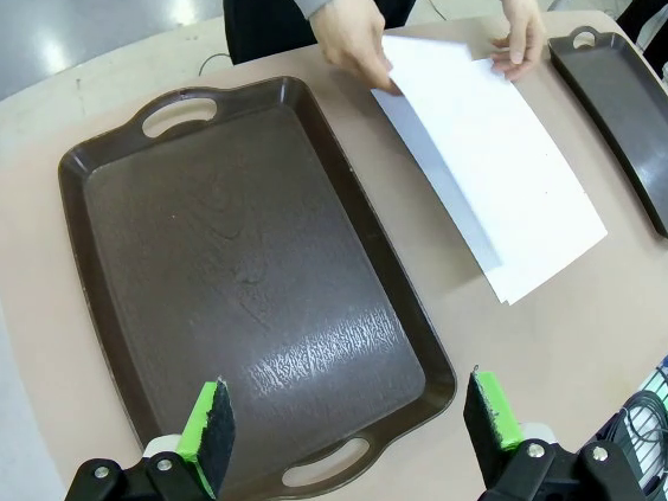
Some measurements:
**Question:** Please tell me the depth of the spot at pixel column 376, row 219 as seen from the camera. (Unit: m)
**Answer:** 0.419 m

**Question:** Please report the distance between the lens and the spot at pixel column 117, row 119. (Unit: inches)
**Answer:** 16.9 in

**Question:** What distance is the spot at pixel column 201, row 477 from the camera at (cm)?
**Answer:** 9.3 cm

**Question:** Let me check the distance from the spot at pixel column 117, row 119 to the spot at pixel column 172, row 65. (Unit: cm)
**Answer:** 124.2 cm

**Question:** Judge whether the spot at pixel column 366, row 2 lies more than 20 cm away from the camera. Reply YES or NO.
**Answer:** YES

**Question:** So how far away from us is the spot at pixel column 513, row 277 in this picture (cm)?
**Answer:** 45.9 cm

